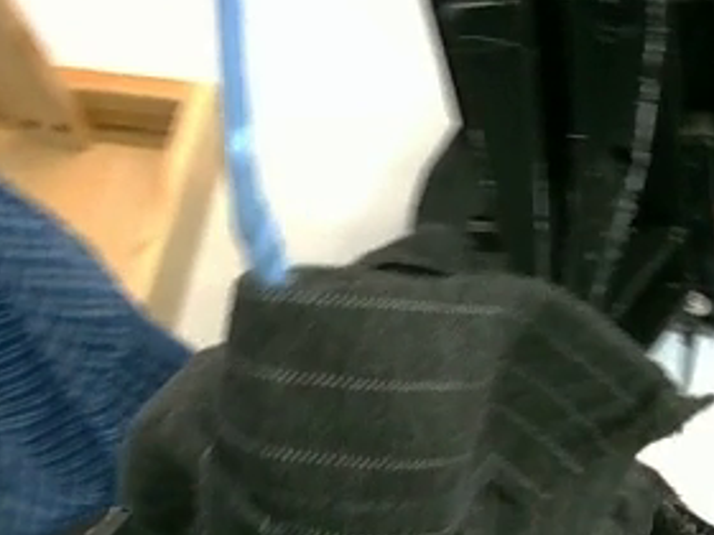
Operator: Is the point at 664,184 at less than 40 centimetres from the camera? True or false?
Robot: true
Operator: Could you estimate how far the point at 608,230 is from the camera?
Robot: 25.0 centimetres
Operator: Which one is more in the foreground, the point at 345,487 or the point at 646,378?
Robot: the point at 345,487
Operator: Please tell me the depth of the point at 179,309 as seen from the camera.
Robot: 63.8 centimetres
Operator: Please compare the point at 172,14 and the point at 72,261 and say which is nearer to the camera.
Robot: the point at 72,261
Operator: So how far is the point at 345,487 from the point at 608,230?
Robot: 13.3 centimetres
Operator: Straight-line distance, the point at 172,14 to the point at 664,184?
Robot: 55.1 centimetres
